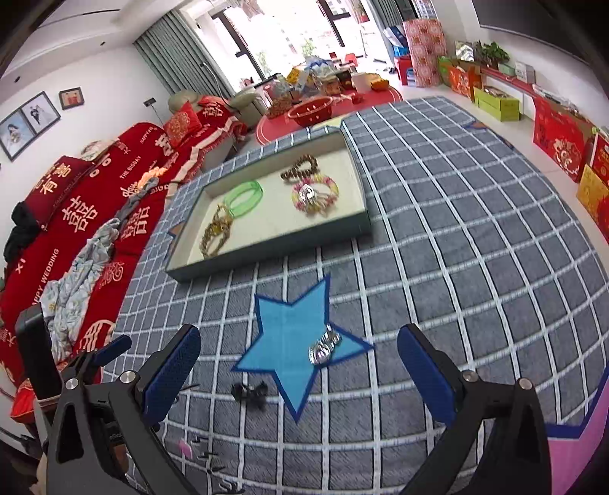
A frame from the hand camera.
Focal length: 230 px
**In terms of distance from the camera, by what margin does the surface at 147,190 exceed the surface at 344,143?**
79.5 cm

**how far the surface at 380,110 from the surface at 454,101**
181.8 cm

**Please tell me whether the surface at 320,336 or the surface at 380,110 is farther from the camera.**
the surface at 380,110

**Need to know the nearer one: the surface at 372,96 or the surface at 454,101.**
the surface at 372,96

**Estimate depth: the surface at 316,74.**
99.1 cm

